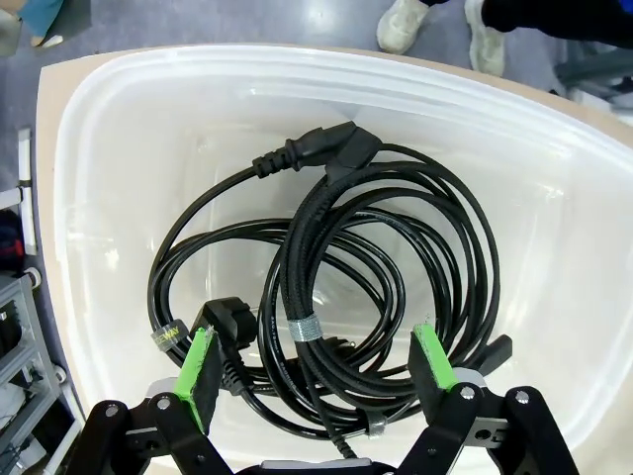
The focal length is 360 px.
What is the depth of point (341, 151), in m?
0.182
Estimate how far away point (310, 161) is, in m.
0.201
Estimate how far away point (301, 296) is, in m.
0.175
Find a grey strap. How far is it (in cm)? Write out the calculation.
Pixel: (307, 329)
Edge pixels: (290, 333), (320, 325)
Size in the image = √((320 − 290)² + (333 − 325)²) = 31 px
True size ≈ 1.5 cm
Depth = focal length × true size ÷ size in the image = 360 × 1.5 ÷ 31 = 17.4 cm
